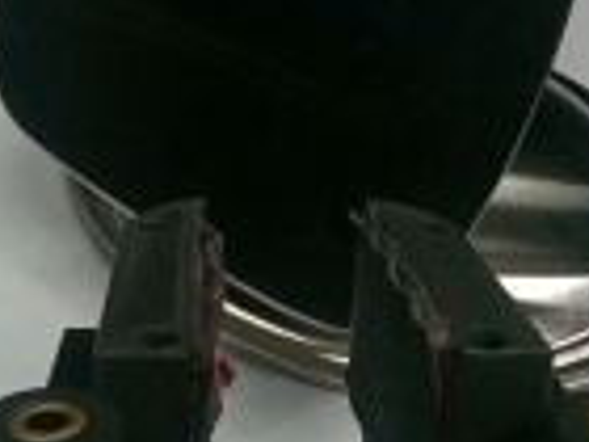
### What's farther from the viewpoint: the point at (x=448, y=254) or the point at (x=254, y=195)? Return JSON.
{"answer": "point at (x=254, y=195)"}

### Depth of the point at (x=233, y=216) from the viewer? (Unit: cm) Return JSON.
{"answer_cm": 15.7}

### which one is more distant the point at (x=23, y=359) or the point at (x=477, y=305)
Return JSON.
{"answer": "point at (x=23, y=359)"}

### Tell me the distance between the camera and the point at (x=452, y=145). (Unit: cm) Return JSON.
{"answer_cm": 15.0}

